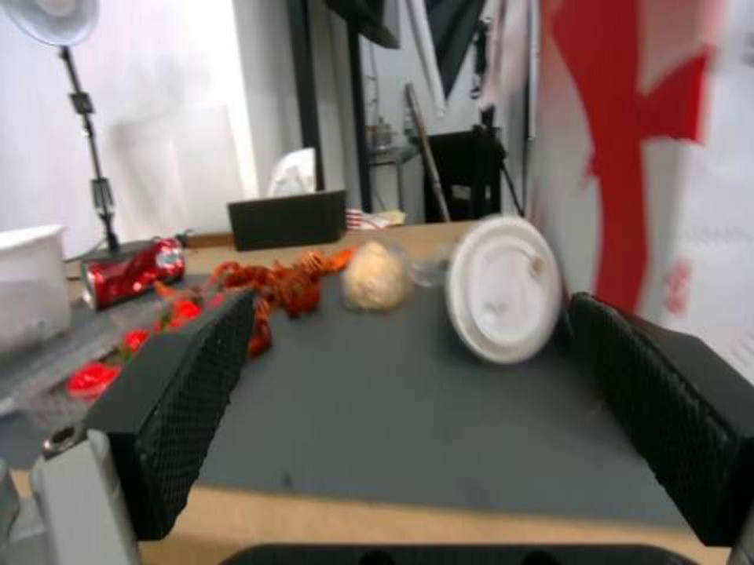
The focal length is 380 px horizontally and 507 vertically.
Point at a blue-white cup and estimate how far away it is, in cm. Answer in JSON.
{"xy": [503, 286], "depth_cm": 29.7}
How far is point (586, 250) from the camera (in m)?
0.258
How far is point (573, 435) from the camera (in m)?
0.227
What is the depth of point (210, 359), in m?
0.095
